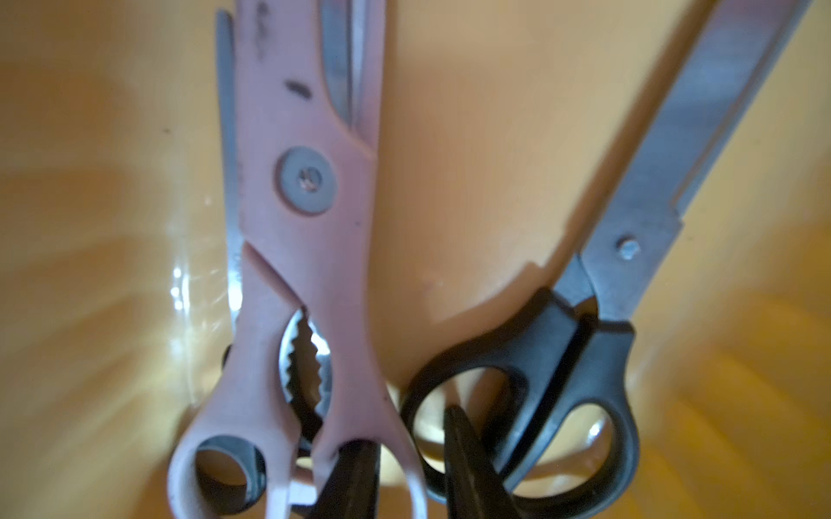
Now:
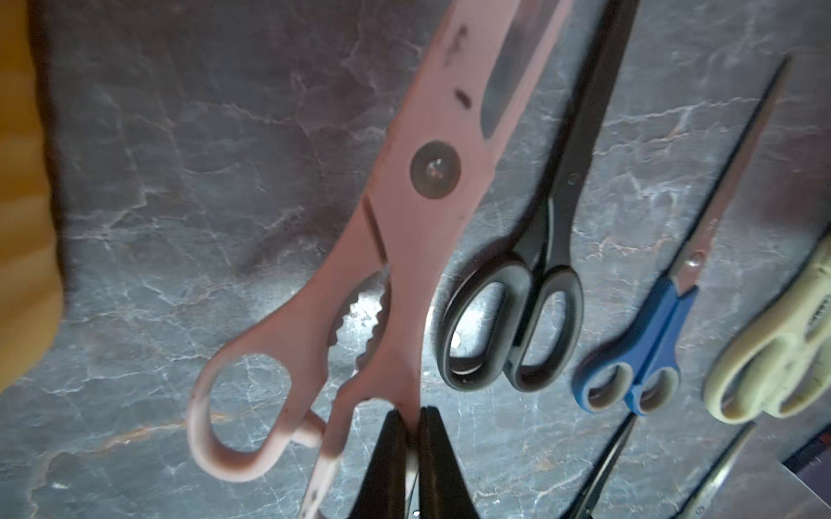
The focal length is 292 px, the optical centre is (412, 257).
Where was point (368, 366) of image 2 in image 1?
moved
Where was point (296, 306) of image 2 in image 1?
moved
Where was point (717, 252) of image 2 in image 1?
out of view
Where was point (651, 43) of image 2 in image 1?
out of view
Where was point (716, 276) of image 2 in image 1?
out of view
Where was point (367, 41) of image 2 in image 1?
out of view
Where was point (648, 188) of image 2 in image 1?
out of view
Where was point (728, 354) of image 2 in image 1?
out of view
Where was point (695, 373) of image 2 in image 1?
out of view
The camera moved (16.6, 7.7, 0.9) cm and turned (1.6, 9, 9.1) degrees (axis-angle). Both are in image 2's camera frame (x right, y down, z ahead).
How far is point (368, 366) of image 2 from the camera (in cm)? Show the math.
Match in image 1: it moved, so can't triangulate
Depth by eye ≈ 8.0 cm
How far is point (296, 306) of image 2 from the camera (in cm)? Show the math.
Match in image 1: it moved, so can't triangulate
Depth by eye ≈ 8.0 cm
